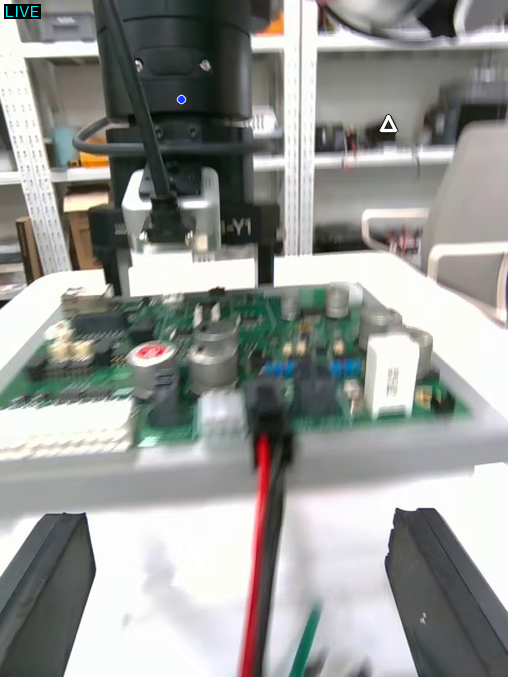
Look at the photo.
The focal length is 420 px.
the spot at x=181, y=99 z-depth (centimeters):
21
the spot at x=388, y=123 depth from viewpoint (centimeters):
246
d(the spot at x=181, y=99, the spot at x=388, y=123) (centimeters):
267
